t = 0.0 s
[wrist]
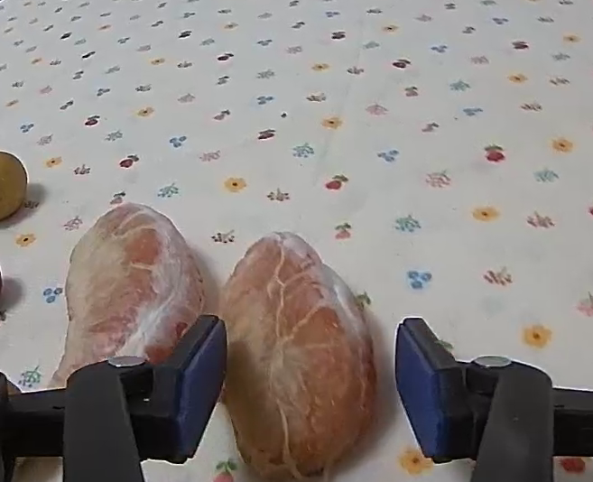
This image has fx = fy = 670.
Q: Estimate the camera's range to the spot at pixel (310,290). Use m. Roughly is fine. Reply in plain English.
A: Depth: 0.15 metres.
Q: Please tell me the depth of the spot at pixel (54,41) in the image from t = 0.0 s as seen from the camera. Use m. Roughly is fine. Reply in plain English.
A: Maybe 0.38 metres.
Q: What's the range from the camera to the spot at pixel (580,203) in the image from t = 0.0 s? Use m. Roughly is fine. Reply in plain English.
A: Close to 0.20 metres.
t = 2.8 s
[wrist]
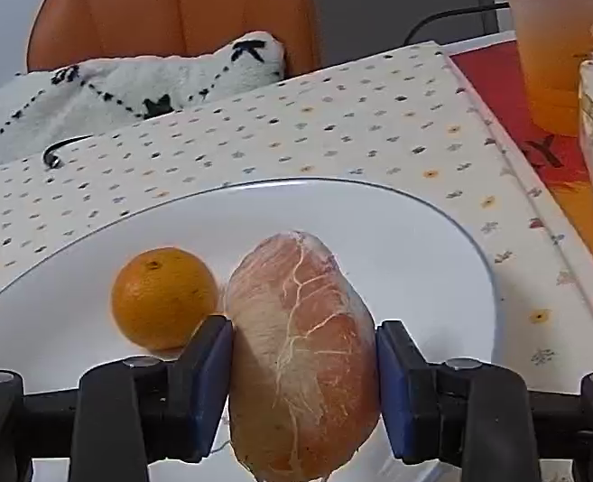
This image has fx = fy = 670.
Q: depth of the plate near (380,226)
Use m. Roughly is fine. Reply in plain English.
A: Close to 0.25 metres.
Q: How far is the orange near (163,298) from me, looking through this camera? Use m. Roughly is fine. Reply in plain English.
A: The camera is 0.25 metres from the orange near (163,298).
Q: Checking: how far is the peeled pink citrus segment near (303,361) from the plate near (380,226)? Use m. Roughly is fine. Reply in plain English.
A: I get 0.13 metres.
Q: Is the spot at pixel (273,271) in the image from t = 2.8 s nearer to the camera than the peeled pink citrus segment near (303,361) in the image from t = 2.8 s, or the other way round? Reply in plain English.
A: Closer: the peeled pink citrus segment near (303,361) in the image from t = 2.8 s
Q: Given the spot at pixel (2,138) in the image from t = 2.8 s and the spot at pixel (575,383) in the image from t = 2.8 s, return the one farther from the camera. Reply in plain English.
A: It would be the spot at pixel (2,138) in the image from t = 2.8 s.
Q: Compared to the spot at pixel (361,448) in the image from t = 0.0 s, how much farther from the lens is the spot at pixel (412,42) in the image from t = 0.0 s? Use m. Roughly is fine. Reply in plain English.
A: Estimated 0.15 metres.
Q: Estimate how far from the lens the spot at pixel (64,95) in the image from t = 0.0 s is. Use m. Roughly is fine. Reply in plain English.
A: The spot at pixel (64,95) in the image from t = 0.0 s sits about 0.32 metres away.
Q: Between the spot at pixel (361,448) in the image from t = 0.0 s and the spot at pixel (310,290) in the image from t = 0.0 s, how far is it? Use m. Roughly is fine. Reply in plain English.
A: Straight line: 0.04 metres.
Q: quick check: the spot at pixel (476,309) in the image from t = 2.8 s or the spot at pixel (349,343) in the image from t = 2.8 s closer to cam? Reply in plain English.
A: The nearer one is the spot at pixel (349,343) in the image from t = 2.8 s.
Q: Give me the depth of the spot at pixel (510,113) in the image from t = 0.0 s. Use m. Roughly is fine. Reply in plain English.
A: The camera is 0.24 metres from the spot at pixel (510,113) in the image from t = 0.0 s.
